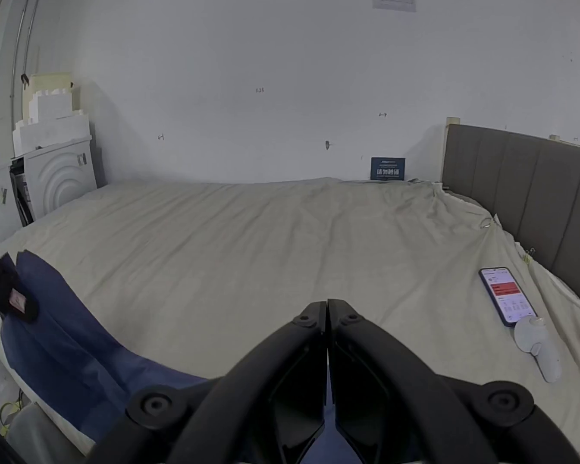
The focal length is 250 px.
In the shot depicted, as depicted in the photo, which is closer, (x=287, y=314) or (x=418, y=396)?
(x=418, y=396)

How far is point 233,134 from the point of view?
1.20m

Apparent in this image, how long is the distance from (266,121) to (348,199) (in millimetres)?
600

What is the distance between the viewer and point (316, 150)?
3.824 ft

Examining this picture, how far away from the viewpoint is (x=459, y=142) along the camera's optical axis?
0.80 metres

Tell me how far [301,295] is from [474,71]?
1330 mm

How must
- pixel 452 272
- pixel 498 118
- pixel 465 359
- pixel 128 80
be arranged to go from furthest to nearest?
pixel 128 80 → pixel 498 118 → pixel 452 272 → pixel 465 359

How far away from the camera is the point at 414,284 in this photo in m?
0.45

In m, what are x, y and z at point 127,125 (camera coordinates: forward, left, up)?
(1.281, 1.080, 0.624)

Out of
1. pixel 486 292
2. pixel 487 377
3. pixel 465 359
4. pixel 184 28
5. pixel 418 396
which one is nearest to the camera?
pixel 418 396

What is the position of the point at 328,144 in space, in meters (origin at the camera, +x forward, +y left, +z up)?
(1.142, -0.185, 0.428)

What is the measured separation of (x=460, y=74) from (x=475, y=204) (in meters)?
0.76

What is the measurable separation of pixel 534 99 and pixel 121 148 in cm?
261.4

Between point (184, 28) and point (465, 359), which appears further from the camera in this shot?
point (184, 28)

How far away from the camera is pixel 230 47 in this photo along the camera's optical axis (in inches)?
39.00

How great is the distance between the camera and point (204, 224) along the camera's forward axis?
0.78m

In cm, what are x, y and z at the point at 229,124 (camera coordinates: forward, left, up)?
(117.8, 33.3, 54.5)

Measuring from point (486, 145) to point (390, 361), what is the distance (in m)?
0.87

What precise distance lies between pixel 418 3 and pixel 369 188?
3.267 ft

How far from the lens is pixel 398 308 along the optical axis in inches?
15.79

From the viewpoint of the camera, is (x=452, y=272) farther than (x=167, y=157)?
No

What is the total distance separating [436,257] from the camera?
19.87 inches

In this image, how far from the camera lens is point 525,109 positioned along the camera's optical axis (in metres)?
0.80
